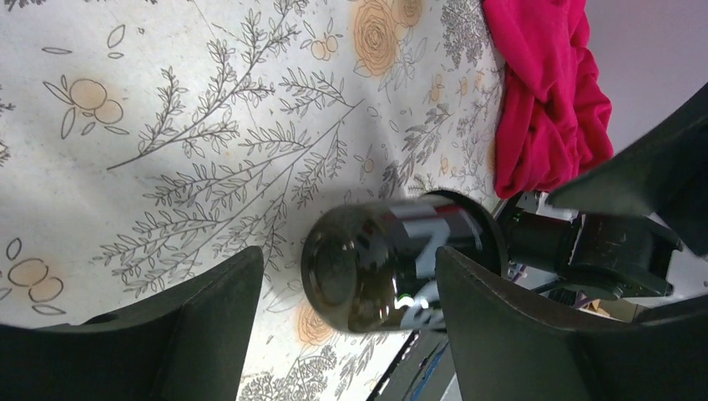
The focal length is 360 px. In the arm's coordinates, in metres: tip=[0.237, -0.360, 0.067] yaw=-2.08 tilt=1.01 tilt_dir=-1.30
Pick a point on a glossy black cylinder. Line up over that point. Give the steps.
Glossy black cylinder: at (375, 241)
Where the gripper would land: (272, 224)
Offset right in the picture ≈ 0.019 m
Offset up in the picture ≈ -0.002 m
Picture right, in the arm's axes = (cos(yaw), sin(yaw)) = (cos(-2.08), sin(-2.08)) = (-0.487, -0.873)
Picture up, in the arm's axes = (-sin(yaw), cos(yaw)) = (0.873, -0.487)
Move = offset right × picture right + offset up × picture up = 0.019 × (-0.487, -0.873) + (-0.002) × (0.873, -0.487) = (-0.011, -0.016) m
Target = tip + move = (0.237, -0.360) + (-0.011, -0.016) = (0.226, -0.376) m
Distance to move = √((-0.011)² + (-0.016)²) = 0.019 m
Lined up before the move (within 0.02 m)? 0.019 < 0.02, so yes
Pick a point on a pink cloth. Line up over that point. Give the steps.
Pink cloth: at (553, 144)
Where the gripper would land: (272, 224)
Offset right in the picture ≈ 0.339 m
Offset up in the picture ≈ 0.027 m
Picture right, in the arm's axes = (cos(yaw), sin(yaw)) = (cos(-2.08), sin(-2.08)) = (-0.487, -0.873)
Picture up, in the arm's axes = (-sin(yaw), cos(yaw)) = (0.873, -0.487)
Move = offset right × picture right + offset up × picture up = 0.339 × (-0.487, -0.873) + 0.027 × (0.873, -0.487) = (-0.142, -0.309) m
Target = tip + move = (0.237, -0.360) + (-0.142, -0.309) = (0.095, -0.669) m
Distance to move = √((-0.142)² + (-0.309)²) = 0.340 m
Lined up before the move (within 0.02 m)? 0.340 ≥ 0.02, so no
